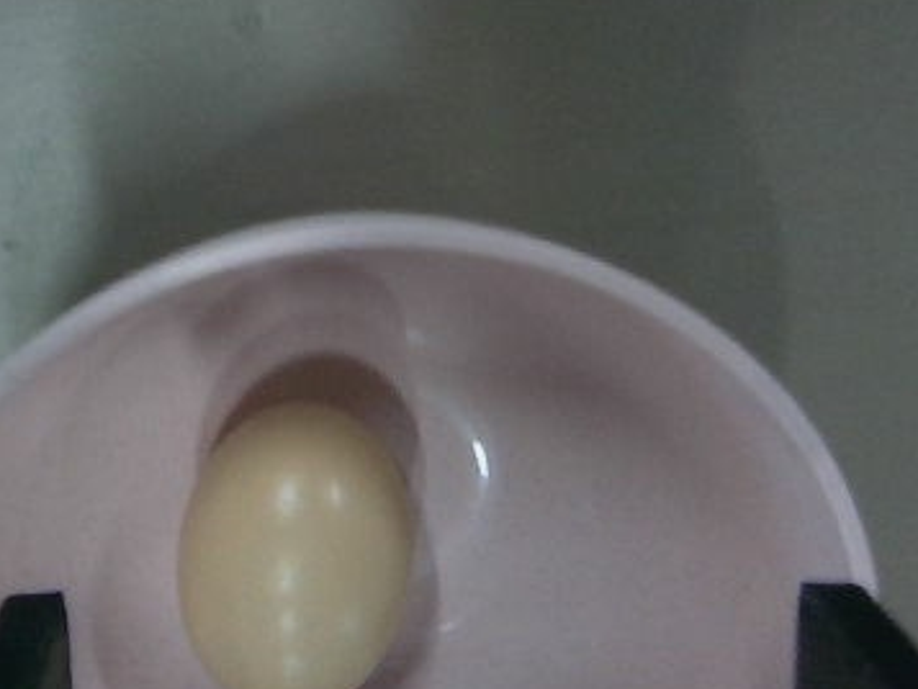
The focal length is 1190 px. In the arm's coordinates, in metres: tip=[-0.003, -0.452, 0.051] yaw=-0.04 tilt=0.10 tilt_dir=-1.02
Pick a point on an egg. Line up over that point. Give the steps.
Egg: at (299, 530)
Going straight down, the gripper lands at: (387, 461)
Offset right in the image ≈ -0.016 m
Offset up in the image ≈ -0.007 m
Image right, in the arm's axes = (cos(yaw), sin(yaw)) = (cos(-0.04), sin(-0.04)) = (0.999, -0.040)
Image up, in the arm's axes = (-sin(yaw), cos(yaw)) = (0.040, 0.999)
Move = offset right × image right + offset up × image up = -0.016 × (0.999, -0.040) + (-0.007) × (0.040, 0.999) = (-0.016, -0.006) m
Goal = tip + move = (-0.003, -0.452) + (-0.016, -0.006) = (-0.019, -0.458) m
Distance to move = √((-0.016)² + (-0.006)²) = 0.017 m
Already lined up (within 0.02 m)? 0.017 < 0.02, so yes
